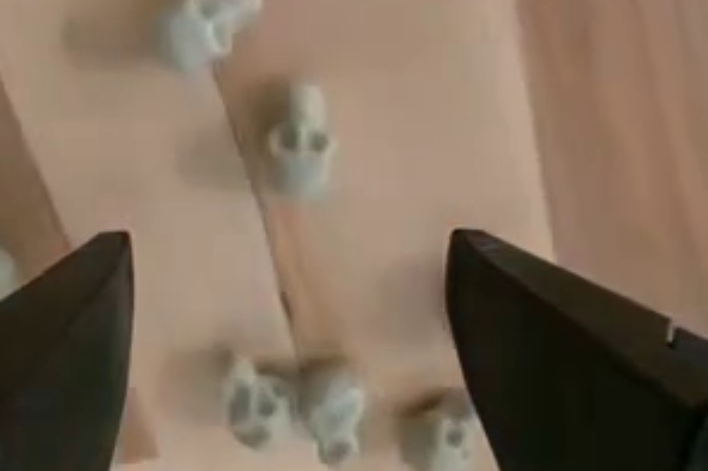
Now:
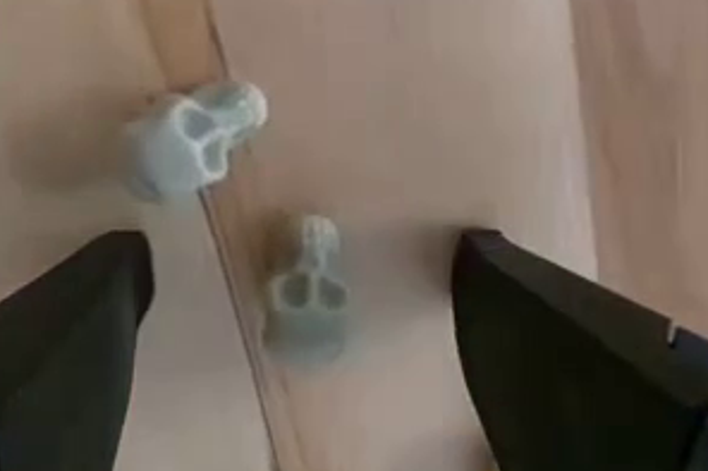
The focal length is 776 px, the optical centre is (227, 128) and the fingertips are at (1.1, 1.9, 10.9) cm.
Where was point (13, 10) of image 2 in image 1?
out of view
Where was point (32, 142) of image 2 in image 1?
[79, 30]
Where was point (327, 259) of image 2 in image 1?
[315, 116]
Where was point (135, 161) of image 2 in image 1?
[161, 42]
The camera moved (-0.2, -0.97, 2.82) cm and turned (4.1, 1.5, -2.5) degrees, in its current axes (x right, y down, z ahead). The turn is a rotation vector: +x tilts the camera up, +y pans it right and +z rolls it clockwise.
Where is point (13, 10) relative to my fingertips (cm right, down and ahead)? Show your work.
Same point in image 1: out of view, so can't triangulate
Estimated depth ≈ 9.4 cm
Right of the camera = (x - centre x) * depth / focal length = (13 - 227) * 9.4 / 776 = -2.6 cm
Down from the camera = (y - centre y) * depth / focal length = (10 - 128) * 9.4 / 776 = -1.4 cm
From the fingertips = (right, down, depth) - fingertips = (-2.6, -1.4, 9.4) - (1.1, 1.9, 10.9) = (-3.7, -3.3, -1.5) cm
If I closed now, would that point be between the fingertips? no
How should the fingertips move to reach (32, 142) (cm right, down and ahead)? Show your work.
Same point in image 1: (79, 30)
Lens distortion: small
Without the rotation = (79, 30) rotated by (-4.1, -1.5, 2.5) degrees = (62, 79)
Parallax in y = 79 - 142 = -63 px
Pixels from centre = 79 - 128 = -49 px
Depth = (focal length * move down - pixels from centre * move ahead) / parallax = (776 * (-0.97) - (-49) * 2.82) / (-63) = (-752.72 - (-138.18)) / (-63) = -614.54 / (-63) = 9.8 cm
Right of the camera = (x - centre x) * depth / focal length = (32 - 227) * 9.8 / 776 = -2.5 cm
Down from the camera = (y - centre y) * depth / focal length = (142 - 128) * 9.8 / 776 = 0.2 cm
From the fingertips = (right, down, depth) - fingertips = (-2.5, 0.2, 9.8) - (1.1, 1.9, 10.9) = (-3.6, -1.7, -1.1) cm
If I closed now, would that point be between the fingertips? no
